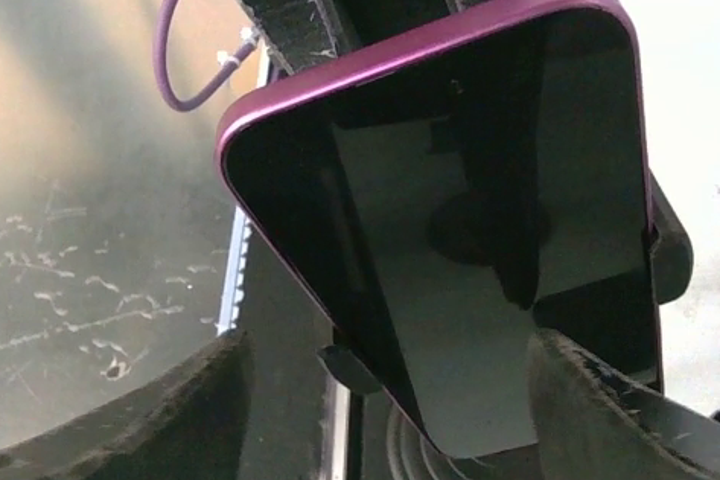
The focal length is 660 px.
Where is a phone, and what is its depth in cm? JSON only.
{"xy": [436, 169], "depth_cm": 11.3}
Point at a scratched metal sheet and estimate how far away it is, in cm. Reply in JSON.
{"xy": [23, 281], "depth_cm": 41.7}
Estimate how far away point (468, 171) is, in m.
0.114
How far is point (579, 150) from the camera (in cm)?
11.3
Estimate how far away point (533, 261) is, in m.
0.135
